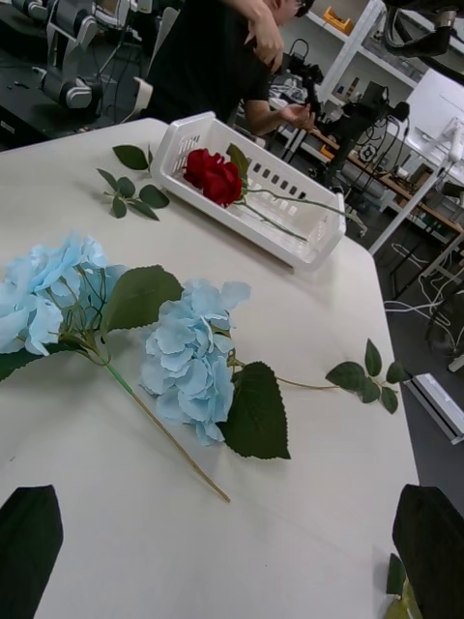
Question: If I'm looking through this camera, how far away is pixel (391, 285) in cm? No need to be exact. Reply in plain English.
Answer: Maybe 343 cm.

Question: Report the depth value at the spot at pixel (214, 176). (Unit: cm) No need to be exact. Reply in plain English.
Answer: Roughly 75 cm.

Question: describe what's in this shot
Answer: A white table holds two light blue artificial flowers, some leafy sprigs and a white plastic basket with a red flower in it, with gripper fingers at the edges and a person in black plus lab gear behind.

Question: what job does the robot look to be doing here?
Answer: It looks like it's sorting artificial flowers, probably picking them off the table and putting them in a basket.

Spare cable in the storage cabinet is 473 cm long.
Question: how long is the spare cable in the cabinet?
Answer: The spare cable is 473 cm long.

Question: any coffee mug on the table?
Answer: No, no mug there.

